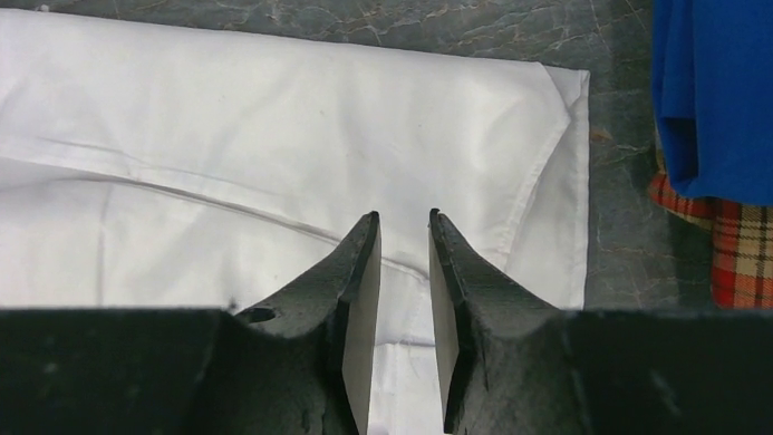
- Along the gripper's pointing direction, how far is the fingertip plane from the white cloth at (170, 158)? Report lengths in mm. Number only.
= 93
- Looking down from my wrist, is the fabric at (767, 61) off to my left? Return a boolean.
= false
- lateral offset of the white cloth at (170, 158) from the gripper fingers? Report lengths in mm. Number only. Count right as positive.
= -132
- What's the depth to the fabric at (767, 61)? Report lengths in mm. Number only.
= 182
